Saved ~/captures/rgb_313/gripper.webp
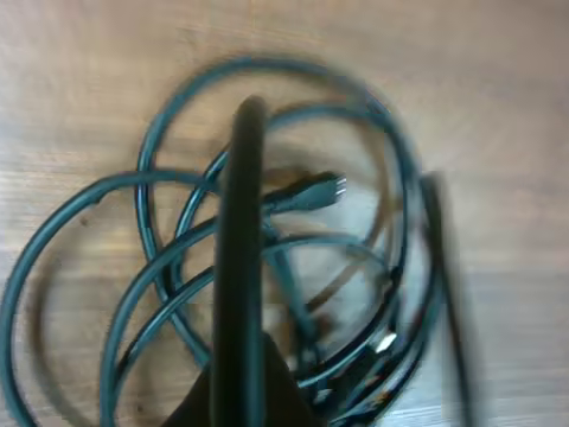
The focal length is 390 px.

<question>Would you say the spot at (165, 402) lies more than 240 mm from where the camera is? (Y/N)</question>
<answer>N</answer>
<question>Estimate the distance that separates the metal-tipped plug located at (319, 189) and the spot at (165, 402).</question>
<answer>118 mm</answer>
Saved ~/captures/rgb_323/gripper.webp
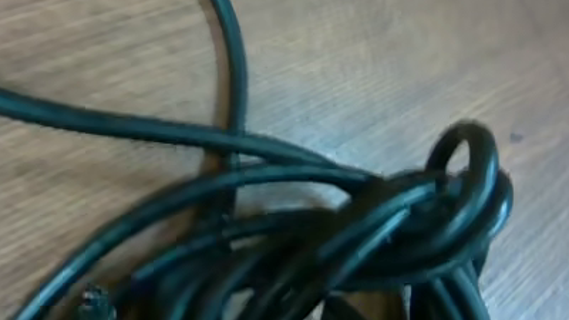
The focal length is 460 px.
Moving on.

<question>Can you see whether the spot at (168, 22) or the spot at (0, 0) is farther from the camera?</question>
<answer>the spot at (168, 22)</answer>
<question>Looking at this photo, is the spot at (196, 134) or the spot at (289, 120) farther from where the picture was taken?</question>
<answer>the spot at (289, 120)</answer>
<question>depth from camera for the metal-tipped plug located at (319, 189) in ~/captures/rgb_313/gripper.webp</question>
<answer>176 mm</answer>
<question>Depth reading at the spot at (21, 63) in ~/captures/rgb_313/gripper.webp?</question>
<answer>131 mm</answer>
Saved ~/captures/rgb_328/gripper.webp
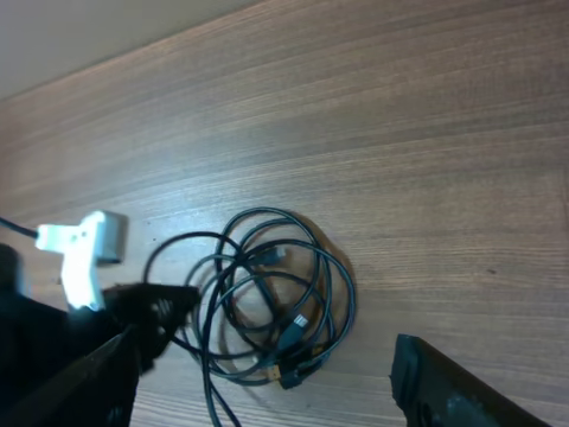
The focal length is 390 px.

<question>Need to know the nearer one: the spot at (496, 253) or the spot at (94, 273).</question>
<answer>the spot at (94, 273)</answer>
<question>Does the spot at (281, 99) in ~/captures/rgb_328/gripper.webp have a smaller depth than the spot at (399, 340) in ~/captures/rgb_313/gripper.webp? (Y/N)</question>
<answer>N</answer>
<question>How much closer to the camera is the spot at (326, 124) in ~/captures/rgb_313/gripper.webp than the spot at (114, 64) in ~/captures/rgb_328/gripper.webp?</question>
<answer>429 mm</answer>
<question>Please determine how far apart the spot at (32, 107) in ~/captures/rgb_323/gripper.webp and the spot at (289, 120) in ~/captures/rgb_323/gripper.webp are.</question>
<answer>79 mm</answer>
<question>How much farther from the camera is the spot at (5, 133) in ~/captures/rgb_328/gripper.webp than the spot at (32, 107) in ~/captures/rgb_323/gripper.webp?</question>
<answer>600 mm</answer>
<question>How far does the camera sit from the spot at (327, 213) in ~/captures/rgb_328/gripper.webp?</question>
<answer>423 mm</answer>
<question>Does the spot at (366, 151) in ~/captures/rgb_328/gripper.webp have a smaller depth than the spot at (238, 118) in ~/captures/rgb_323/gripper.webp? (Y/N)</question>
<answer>N</answer>
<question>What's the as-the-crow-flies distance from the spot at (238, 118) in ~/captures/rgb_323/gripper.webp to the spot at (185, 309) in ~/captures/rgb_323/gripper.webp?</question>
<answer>60 mm</answer>
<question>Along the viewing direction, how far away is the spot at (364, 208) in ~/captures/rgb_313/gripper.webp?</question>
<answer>198 mm</answer>
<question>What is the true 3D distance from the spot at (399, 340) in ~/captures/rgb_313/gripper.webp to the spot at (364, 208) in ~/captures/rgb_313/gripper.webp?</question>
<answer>76 mm</answer>
